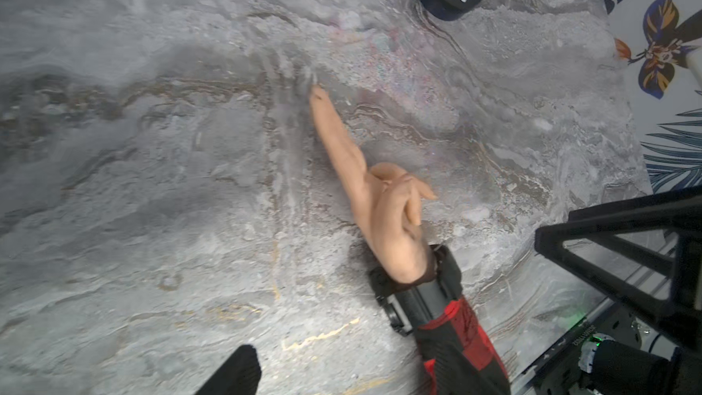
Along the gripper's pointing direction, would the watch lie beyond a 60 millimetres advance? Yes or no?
yes

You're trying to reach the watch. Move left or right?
Relative to my fingers, the watch is on my right.

